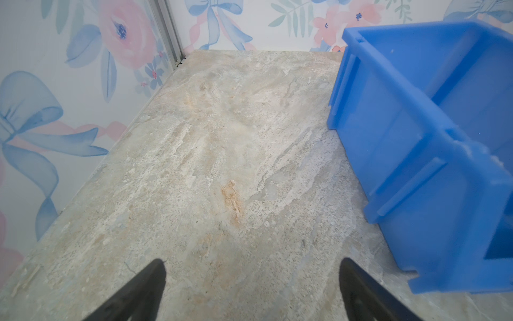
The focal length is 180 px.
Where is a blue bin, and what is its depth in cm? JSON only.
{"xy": [421, 118], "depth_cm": 12.1}
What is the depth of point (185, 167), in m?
0.244
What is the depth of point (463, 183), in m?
0.101
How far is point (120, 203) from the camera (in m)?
0.218
